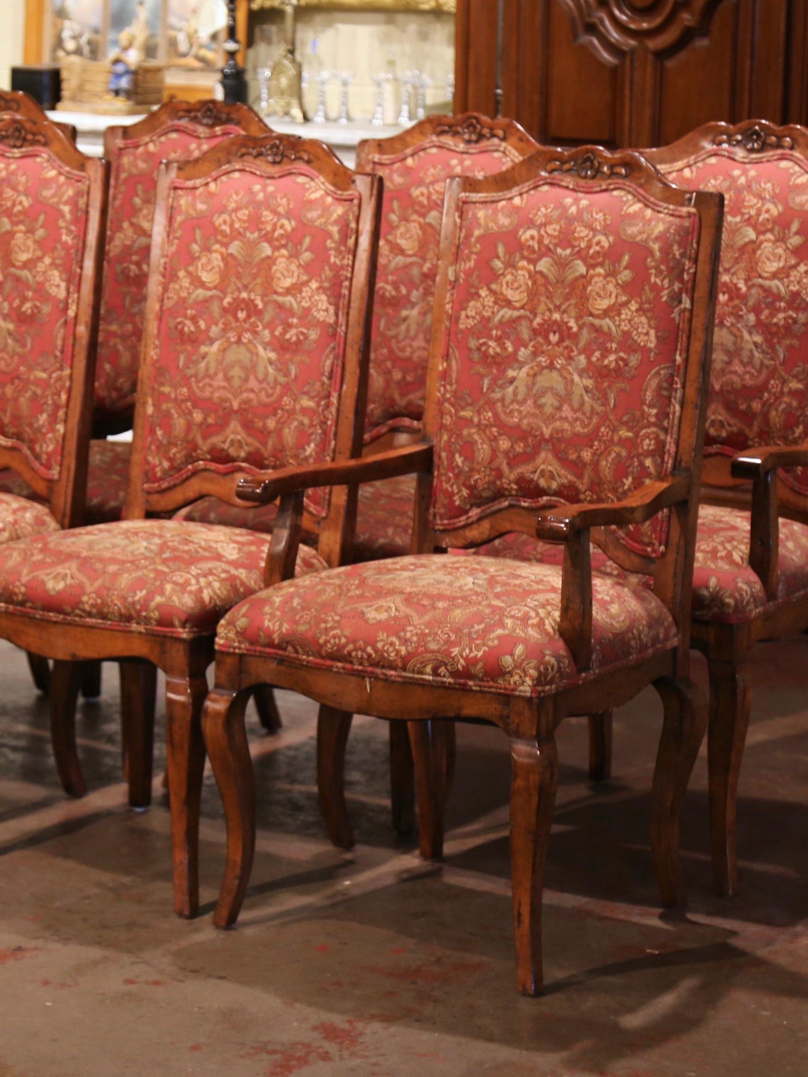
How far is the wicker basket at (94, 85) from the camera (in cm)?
604.3
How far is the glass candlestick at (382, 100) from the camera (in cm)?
566.4
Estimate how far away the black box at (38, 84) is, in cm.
594.5
